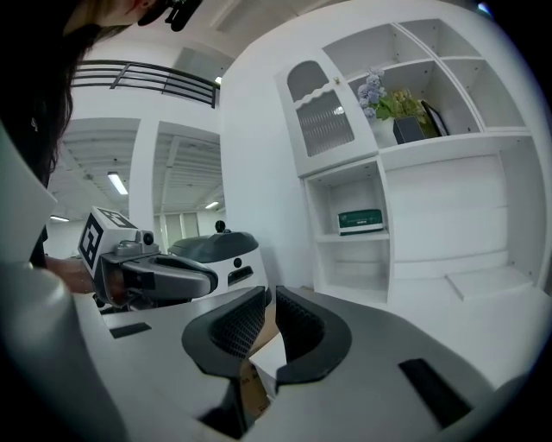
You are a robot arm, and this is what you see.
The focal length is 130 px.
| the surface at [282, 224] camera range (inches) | 36.9 |
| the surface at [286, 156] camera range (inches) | 33.9 |
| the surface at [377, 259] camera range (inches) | 20.7 |
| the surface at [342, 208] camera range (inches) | 24.9 |
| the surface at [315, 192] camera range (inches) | 21.4 |
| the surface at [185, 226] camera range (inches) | 254.3 |
